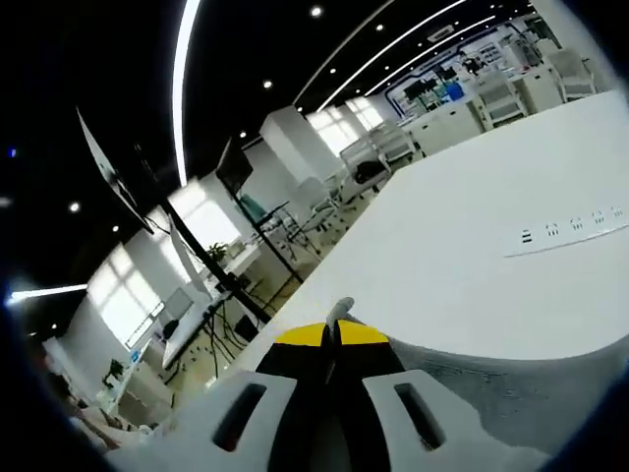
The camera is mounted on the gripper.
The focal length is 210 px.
The point at (417, 65) has a depth from the camera of 4.31 meters.
The point at (195, 158) lies at roughly 3.56 meters from the camera.
The point at (298, 101) has a depth from the camera of 4.33 meters.
From the viewpoint of this photo, the point at (436, 143) is 2.05 meters away.
Comparing the point at (485, 166) with the point at (163, 218), the nearer to the camera is the point at (485, 166).
The picture puts the point at (301, 121) at a depth of 4.16 meters.
The Euclidean distance from the point at (436, 143) to the point at (163, 218) measures 4.99 meters.
